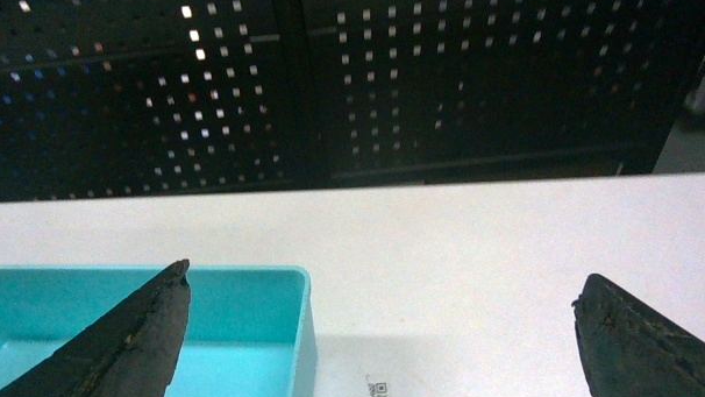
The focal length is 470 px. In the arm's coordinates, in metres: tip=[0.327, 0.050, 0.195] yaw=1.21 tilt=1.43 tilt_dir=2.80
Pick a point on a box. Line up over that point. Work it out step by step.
Box: pixel (227, 354)
Spot straight below the gripper: below the image
Gap right in the image ≈ -0.150 m
Gap up in the image ≈ 0.153 m
Image right, in the arm's axes = (cos(yaw), sin(yaw)) = (cos(1.21), sin(1.21)) = (0.353, 0.936)
Image up, in the arm's axes = (-sin(yaw), cos(yaw)) = (-0.936, 0.353)
Move = gap right * image right + gap up * image up = -0.150 * (0.353, 0.936) + 0.153 * (-0.936, 0.353) = (-0.196, -0.086) m
New position = tip + move = (0.327, 0.050) + (-0.196, -0.086) = (0.131, -0.036) m
Length of the move = sqrt((-0.196)^2 + (-0.086)^2) = 0.214 m
Already lined up (within 0.02 m)? 0.214 >= 0.02, so no
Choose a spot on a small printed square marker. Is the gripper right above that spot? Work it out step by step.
Small printed square marker: pixel (377, 389)
Spot straight below the gripper: below the image
Gap right in the image ≈ -0.023 m
Gap up in the image ≈ 0.120 m
Image right, in the arm's axes = (cos(yaw), sin(yaw)) = (cos(1.21), sin(1.21)) = (0.353, 0.936)
Image up, in the arm's axes = (-sin(yaw), cos(yaw)) = (-0.936, 0.353)
Move = gap right * image right + gap up * image up = -0.023 * (0.353, 0.936) + 0.120 * (-0.936, 0.353) = (-0.120, 0.021) m
New position = tip + move = (0.327, 0.050) + (-0.120, 0.021) = (0.207, 0.071) m
Length of the move = sqrt((-0.120)^2 + 0.021^2) = 0.122 m
Lined up (within 0.02 m)? 0.122 >= 0.02, so no
